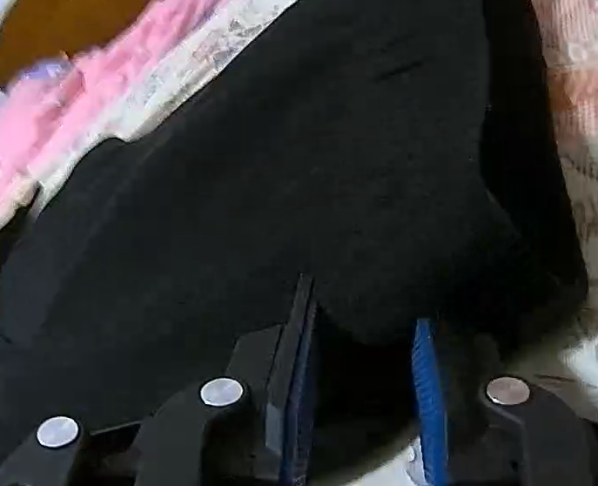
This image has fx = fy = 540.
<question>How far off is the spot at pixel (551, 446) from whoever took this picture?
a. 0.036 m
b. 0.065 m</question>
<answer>b. 0.065 m</answer>
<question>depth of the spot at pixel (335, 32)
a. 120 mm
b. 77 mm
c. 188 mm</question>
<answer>c. 188 mm</answer>
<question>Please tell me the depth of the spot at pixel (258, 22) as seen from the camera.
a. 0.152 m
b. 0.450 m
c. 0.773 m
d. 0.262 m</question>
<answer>b. 0.450 m</answer>
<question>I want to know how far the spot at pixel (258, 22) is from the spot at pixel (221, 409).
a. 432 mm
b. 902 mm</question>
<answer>a. 432 mm</answer>
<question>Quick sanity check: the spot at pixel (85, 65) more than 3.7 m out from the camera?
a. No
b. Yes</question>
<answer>a. No</answer>
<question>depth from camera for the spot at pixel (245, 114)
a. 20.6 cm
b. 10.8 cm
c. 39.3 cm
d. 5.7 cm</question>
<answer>a. 20.6 cm</answer>
